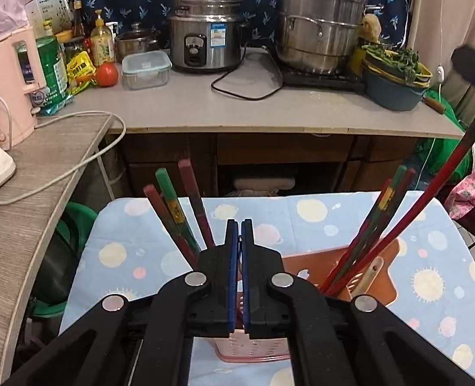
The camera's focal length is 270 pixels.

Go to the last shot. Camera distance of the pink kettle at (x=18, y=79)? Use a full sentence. Relative to the camera, the pink kettle at (x=18, y=79) sits at a depth of 40.4 cm.
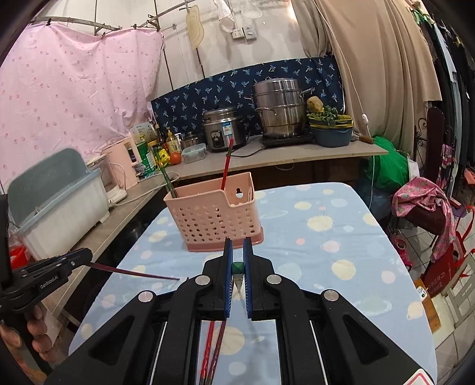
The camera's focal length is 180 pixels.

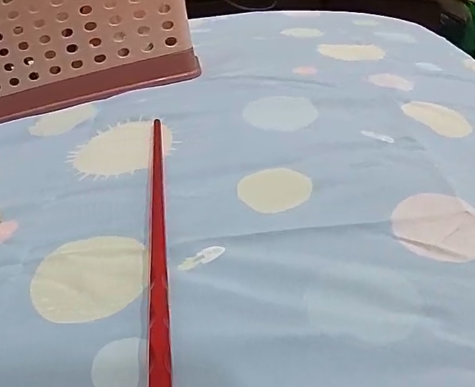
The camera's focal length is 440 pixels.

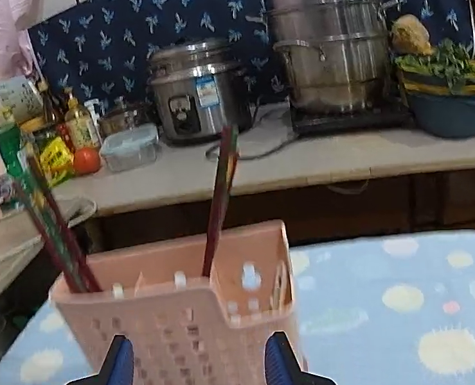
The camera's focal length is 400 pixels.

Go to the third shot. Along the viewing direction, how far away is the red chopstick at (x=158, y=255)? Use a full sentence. The range from the camera to the red chopstick at (x=158, y=255) is 17.4 cm.
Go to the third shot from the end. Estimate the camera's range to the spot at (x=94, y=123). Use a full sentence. The spot at (x=94, y=123) has a depth from the camera of 71.1 cm.
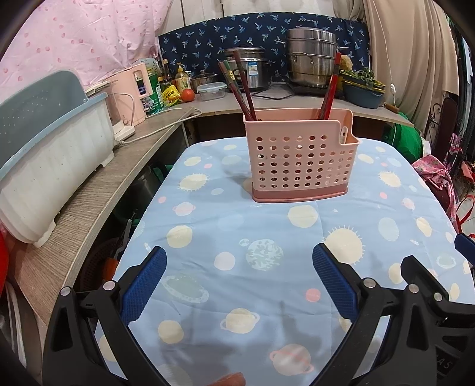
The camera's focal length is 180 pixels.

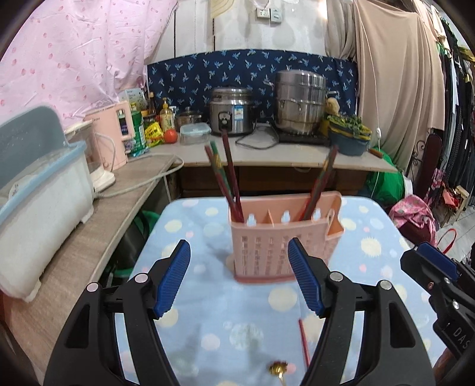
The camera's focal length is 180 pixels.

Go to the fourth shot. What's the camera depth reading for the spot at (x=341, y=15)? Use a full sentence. Measured from the camera, the spot at (x=341, y=15) is 77.9 cm away.
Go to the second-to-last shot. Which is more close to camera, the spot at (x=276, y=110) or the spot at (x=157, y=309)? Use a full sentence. Between the spot at (x=276, y=110) and the spot at (x=157, y=309), the lens is nearest to the spot at (x=157, y=309).
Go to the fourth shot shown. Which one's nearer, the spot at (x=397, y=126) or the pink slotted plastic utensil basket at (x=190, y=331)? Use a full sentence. Comparing the spot at (x=397, y=126) and the pink slotted plastic utensil basket at (x=190, y=331), the smaller distance from the camera belongs to the pink slotted plastic utensil basket at (x=190, y=331).
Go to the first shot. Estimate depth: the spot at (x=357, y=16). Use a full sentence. The spot at (x=357, y=16) sits 60.1 cm from the camera.
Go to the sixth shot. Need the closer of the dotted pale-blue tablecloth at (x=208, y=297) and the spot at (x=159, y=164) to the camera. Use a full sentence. Comparing the dotted pale-blue tablecloth at (x=208, y=297) with the spot at (x=159, y=164), the nearer to the camera is the dotted pale-blue tablecloth at (x=208, y=297).
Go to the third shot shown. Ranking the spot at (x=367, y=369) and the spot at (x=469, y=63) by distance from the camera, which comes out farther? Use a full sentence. Of the spot at (x=367, y=369) and the spot at (x=469, y=63), the more remote from the camera is the spot at (x=469, y=63).
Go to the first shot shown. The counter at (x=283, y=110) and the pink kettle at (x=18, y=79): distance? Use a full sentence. distance from the counter at (x=283, y=110) to the pink kettle at (x=18, y=79) is roughly 65.5 cm
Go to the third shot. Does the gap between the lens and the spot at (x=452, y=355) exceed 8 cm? yes
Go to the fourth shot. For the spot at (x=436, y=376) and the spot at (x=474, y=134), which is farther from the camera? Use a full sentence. In terms of distance to the camera, between the spot at (x=436, y=376) and the spot at (x=474, y=134) the larger belongs to the spot at (x=474, y=134).
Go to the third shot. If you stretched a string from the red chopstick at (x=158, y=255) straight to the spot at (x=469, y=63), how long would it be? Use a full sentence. Going straight from the red chopstick at (x=158, y=255) to the spot at (x=469, y=63) covers 37.5 cm.
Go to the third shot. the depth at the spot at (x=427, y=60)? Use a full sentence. By my estimate, the spot at (x=427, y=60) is 37.9 cm from the camera.
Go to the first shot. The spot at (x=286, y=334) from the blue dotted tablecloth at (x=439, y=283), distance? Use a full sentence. The vector from the spot at (x=286, y=334) to the blue dotted tablecloth at (x=439, y=283) has a length of 41.9 cm.
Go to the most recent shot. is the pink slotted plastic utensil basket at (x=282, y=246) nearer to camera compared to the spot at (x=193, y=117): yes
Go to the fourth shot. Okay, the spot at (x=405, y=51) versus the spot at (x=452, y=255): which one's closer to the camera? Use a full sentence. Weighing the spot at (x=405, y=51) against the spot at (x=452, y=255) for camera distance, the nearer is the spot at (x=452, y=255).
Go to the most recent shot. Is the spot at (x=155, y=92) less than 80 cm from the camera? no
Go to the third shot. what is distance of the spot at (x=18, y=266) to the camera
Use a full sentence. Seen from the camera, the spot at (x=18, y=266) lies at a depth of 18.2 cm.
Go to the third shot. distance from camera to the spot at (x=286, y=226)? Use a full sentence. The camera's distance to the spot at (x=286, y=226) comes out to 18.7 cm.
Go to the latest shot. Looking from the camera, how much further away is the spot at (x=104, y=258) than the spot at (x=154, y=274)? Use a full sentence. The distance from the camera to the spot at (x=104, y=258) exceeds that to the spot at (x=154, y=274) by 18.6 cm.
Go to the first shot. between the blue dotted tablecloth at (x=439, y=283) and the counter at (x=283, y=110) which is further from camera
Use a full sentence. Between the counter at (x=283, y=110) and the blue dotted tablecloth at (x=439, y=283), the one that lies farther from the camera is the counter.
